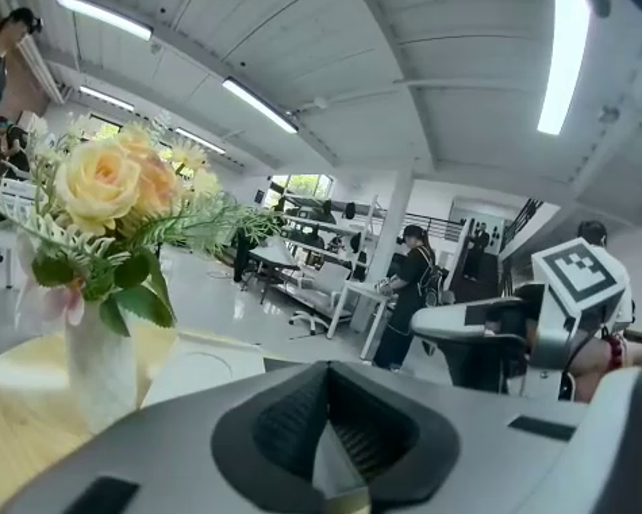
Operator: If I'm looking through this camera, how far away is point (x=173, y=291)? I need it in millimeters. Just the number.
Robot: 2243
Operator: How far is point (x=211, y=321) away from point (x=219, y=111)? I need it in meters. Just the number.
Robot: 3.57
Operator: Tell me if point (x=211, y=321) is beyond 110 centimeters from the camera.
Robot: Yes.
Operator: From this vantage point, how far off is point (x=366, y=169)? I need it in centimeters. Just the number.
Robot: 346
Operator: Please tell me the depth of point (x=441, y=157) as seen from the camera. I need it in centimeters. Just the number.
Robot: 262
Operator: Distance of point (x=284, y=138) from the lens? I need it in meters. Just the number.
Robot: 3.63
